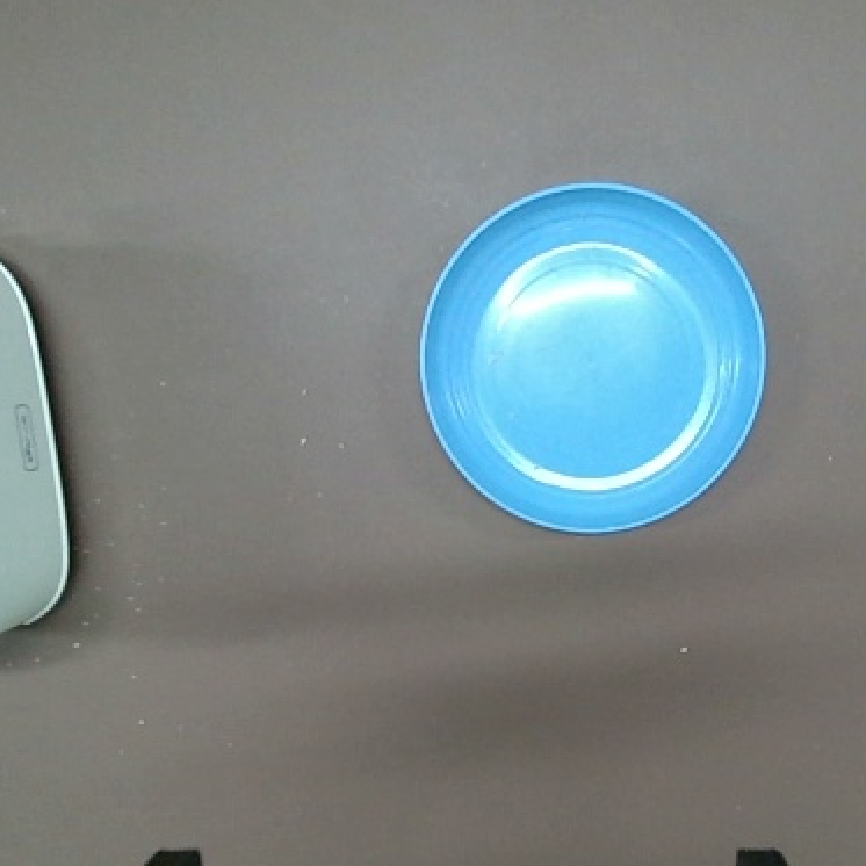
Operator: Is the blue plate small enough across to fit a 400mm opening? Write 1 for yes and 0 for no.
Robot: 1
